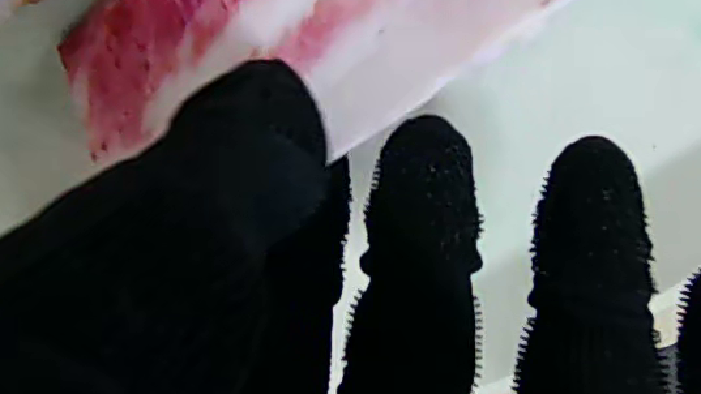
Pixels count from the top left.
Question: please estimate depth for the spot at column 109, row 253
In inches, please. Round it. Number only.
Answer: 3

Question: please estimate depth for the spot at column 590, row 228
In inches, please. Round it. Number only.
Answer: 5

Question: please estimate depth for the spot at column 699, row 382
In inches, please. Round it. Number only.
Answer: 5

Question: please estimate depth for the spot at column 210, row 153
In inches, please. Round it. Number only.
Answer: 3

Question: please estimate depth for the spot at column 358, row 35
In inches, please. Round it. Number only.
Answer: 5

Question: please estimate depth for the spot at column 620, row 294
In inches, please. Round it. Number only.
Answer: 5

